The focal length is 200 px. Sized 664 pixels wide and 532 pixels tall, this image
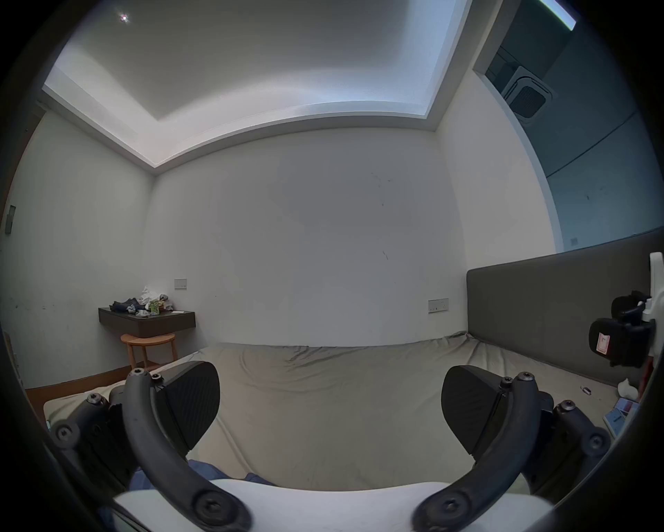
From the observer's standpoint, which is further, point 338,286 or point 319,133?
point 319,133

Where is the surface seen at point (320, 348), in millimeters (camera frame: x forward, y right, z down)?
(1326, -87, 577)

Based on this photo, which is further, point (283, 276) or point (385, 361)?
point (283, 276)

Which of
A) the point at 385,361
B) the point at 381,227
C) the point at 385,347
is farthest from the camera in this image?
the point at 381,227

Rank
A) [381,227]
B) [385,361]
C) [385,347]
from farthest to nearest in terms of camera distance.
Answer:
[381,227]
[385,347]
[385,361]

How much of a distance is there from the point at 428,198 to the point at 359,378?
54.54 inches

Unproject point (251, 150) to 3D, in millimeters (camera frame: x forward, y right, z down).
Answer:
(1559, -761, -1104)

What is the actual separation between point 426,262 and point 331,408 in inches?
46.30

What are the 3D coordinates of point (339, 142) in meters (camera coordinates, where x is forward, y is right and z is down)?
(1.511, 0.063, -1.090)

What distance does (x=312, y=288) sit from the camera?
1.40 m

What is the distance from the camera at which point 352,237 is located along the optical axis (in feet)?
4.65

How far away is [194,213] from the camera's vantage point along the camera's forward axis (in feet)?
5.03

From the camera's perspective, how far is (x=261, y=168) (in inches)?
60.14

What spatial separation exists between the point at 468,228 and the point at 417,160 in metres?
0.72

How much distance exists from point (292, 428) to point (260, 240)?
1.29 meters

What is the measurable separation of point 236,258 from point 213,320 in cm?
56.8

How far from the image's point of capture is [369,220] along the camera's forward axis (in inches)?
56.01

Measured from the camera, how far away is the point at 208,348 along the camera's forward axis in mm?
1206

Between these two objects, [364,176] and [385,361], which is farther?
[364,176]

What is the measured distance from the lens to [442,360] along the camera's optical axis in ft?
2.95

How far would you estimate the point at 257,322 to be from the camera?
140.4cm

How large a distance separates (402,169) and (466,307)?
4.049 feet

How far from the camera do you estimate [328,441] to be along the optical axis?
0.41 m
